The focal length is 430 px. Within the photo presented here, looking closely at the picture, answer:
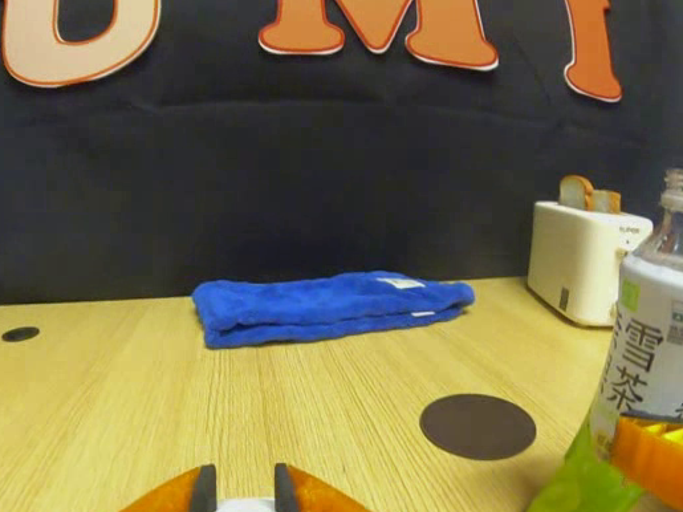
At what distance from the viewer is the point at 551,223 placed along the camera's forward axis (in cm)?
57.8

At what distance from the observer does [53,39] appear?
44.3 centimetres

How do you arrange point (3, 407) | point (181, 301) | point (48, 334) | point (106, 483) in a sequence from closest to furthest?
point (106, 483)
point (3, 407)
point (48, 334)
point (181, 301)

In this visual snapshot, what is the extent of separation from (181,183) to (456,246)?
0.433m

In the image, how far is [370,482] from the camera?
254 millimetres

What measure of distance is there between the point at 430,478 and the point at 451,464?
2.3 cm

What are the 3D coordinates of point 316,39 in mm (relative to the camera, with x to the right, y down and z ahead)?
(-16, -350, 532)

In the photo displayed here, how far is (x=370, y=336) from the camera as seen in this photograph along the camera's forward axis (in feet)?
1.657

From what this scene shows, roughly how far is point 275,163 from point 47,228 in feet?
1.178

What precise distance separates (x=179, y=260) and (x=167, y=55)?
0.343m

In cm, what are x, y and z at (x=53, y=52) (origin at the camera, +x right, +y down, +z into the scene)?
(-39.0, -36.1, 45.1)

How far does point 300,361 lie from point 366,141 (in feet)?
1.190

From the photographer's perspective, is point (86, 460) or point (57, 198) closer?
point (86, 460)

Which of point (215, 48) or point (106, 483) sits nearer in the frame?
point (106, 483)

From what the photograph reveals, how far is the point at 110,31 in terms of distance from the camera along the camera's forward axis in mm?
465

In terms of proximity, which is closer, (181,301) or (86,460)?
(86,460)

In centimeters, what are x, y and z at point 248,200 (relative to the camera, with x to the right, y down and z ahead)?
(-12.7, -8.9, 58.0)

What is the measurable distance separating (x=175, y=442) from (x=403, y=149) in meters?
0.526

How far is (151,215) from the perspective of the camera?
55.2 centimetres

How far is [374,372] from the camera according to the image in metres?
0.418

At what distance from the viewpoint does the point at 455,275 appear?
0.688 m

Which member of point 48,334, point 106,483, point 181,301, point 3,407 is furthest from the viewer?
point 181,301

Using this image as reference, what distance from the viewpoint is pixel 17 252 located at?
515 millimetres
